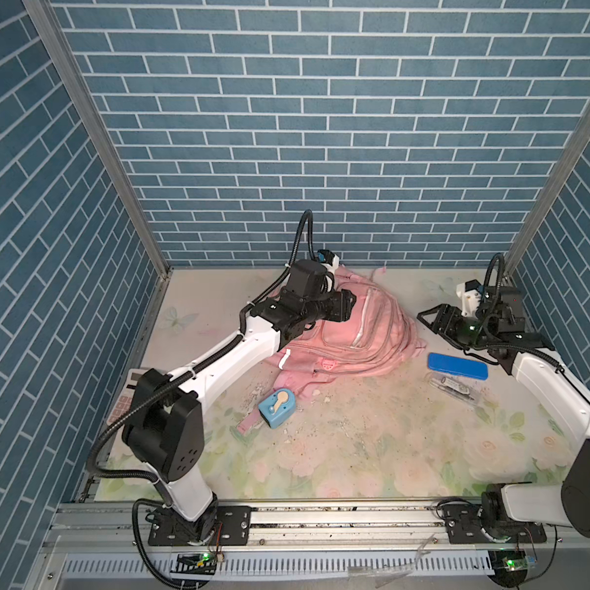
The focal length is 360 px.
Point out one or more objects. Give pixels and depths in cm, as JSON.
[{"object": "aluminium base rail", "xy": [372, 545], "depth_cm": 73.6}, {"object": "blue pencil sharpener with crank", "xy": [279, 405], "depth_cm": 84.7}]
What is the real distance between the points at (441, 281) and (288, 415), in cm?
67.5
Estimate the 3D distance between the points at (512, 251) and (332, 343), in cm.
72.3
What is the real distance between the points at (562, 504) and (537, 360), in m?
0.198
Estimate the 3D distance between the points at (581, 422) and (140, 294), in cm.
114.3
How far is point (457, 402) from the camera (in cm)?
93.1
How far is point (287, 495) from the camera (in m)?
0.791
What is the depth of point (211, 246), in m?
1.209
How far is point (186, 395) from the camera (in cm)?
45.7
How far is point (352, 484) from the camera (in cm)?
80.9
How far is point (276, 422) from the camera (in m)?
0.840
